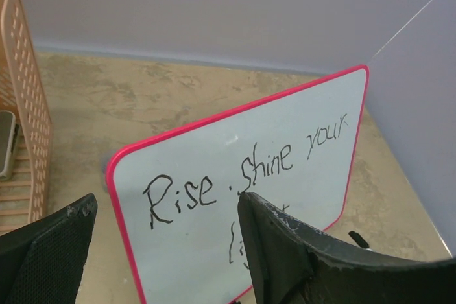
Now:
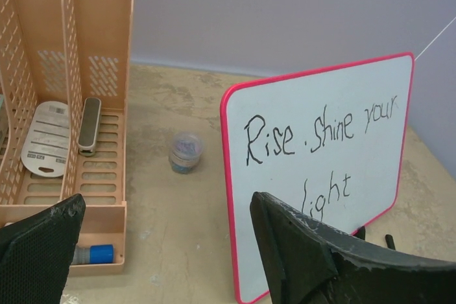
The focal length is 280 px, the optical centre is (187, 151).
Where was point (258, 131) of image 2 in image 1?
[163, 191]
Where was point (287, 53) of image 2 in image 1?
[246, 39]
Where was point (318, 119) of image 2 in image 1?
[247, 160]
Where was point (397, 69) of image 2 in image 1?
[348, 85]
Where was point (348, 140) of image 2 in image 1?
[285, 172]
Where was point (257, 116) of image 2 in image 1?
[160, 177]
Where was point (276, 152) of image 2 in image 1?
[191, 206]
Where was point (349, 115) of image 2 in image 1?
[287, 146]
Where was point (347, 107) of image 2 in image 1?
[284, 139]
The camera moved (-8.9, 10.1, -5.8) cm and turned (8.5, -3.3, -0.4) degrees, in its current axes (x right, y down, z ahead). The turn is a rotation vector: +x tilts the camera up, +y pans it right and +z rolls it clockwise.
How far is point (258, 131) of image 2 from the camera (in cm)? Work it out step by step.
Same point in image 1: (163, 191)
Lens distortion: small
Without the rotation = (163, 191) rotated by (-8.5, 3.3, 0.4) degrees = (178, 234)
Parallax in y = 234 - 131 = 103 px
Pixels from centre = 234 - 151 = 83 px
Depth = (focal length × move down - pixels from centre × move ahead) / parallax = (280 × 10.1 - 83 × (-5.8)) / 103 = (2828 - (-481.4)) / 103 = 3309.4 / 103 = 32.1 cm
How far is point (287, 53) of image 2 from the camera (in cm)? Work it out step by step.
Same point in image 1: (246, 39)
Lens distortion: small
Without the rotation = (246, 39) rotated by (-8.5, 3.3, 0.4) degrees = (261, 84)
Parallax in y = 84 - 53 = 31 px
Pixels from centre = 84 - 151 = -67 px
Depth = (focal length × move down - pixels from centre × move ahead) / parallax = (280 × 10.1 - (-67) × (-5.8)) / 31 = (2828 - 388.6) / 31 = 2439.4 / 31 = 78.7 cm
